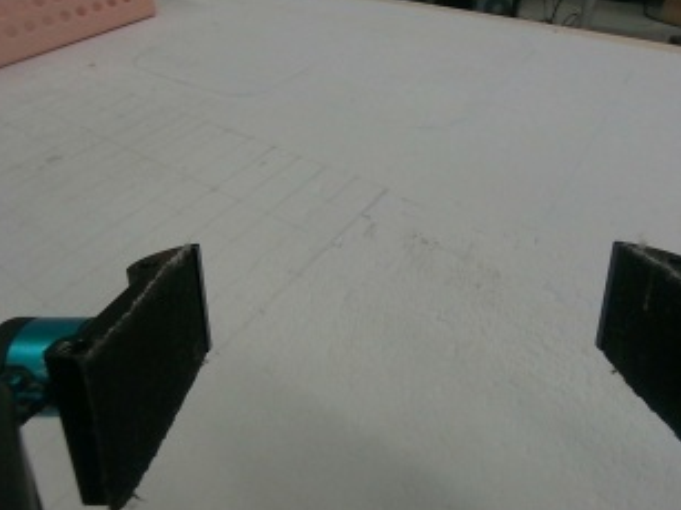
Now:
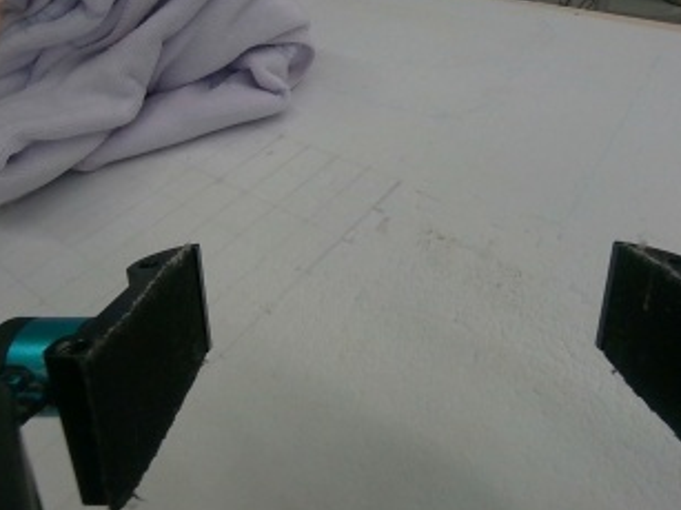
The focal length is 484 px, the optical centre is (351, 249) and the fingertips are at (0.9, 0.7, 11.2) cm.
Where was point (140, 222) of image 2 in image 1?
[139, 229]
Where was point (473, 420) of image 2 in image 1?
[454, 409]
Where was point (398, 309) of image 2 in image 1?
[384, 308]
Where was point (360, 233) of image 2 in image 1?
[348, 238]
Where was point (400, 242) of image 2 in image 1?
[386, 246]
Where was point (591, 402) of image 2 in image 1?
[564, 392]
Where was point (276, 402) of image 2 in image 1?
[269, 397]
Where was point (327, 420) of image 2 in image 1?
[317, 412]
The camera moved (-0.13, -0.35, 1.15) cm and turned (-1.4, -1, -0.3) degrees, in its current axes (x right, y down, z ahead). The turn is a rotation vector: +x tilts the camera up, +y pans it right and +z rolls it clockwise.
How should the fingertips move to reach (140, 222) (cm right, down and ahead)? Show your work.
In image 1: (139, 229)
Lens distortion: small
Without the rotation = (139, 229) rotated by (1.4, 1, 0.3) degrees = (149, 216)
Shift in x = 149 - 140 = 9 px, too small to triangulate
Depth by eye ≈ 22.4 cm
Right of the camera = (x - centre x) * depth / focal length = (140 - 351) * 22.4 / 484 = -9.8 cm
Down from the camera = (y - centre y) * depth / focal length = (222 - 249) * 22.4 / 484 = -1.2 cm
Offset = (right, down, depth) - fingertips = (-9.8, -1.2, 22.4) - (0.9, 0.7, 11.2) = (-10.7, -1.9, 11.2) cm
Between the fingers? no
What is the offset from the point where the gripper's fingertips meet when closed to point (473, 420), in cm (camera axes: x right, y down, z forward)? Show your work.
In image 1: (454, 409)
Lens distortion: small
Without the rotation = (454, 409) rotated by (1.4, 1, 0.3) degrees = (461, 397)
Shift in y = 397 - 420 = -23 px
Pixels from centre = 397 - 249 = 148 px
Depth = (focal length * move down - pixels from centre * move ahead) / shift = (484 * (-0.35) - 148 * 1.15) / (-23) = (-169.4 - 170.2) / (-23) = -339.6 / (-23) = 14.8 cm
Right of the camera = (x - centre x) * depth / focal length = (473 - 351) * 14.8 / 484 = 3.7 cm
Down from the camera = (y - centre y) * depth / focal length = (420 - 249) * 14.8 / 484 = 5.2 cm
Offset = (right, down, depth) - fingertips = (3.7, 5.2, 14.8) - (0.9, 0.7, 11.2) = (2.8, 4.5, 3.6) cm
Between the fingers? no
